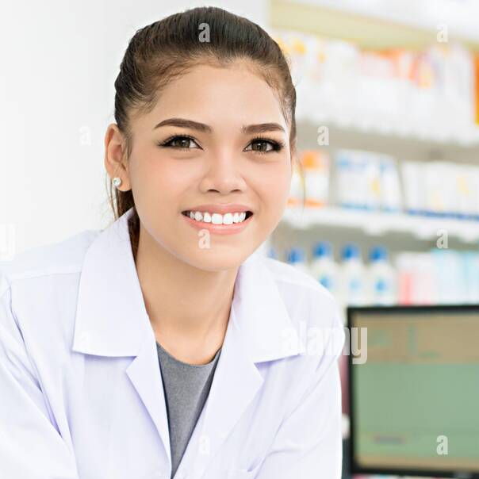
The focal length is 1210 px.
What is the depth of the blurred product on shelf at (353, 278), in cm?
356.1
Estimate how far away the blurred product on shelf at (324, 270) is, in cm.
350.6
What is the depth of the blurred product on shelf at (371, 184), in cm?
360.4
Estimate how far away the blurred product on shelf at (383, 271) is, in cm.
362.5
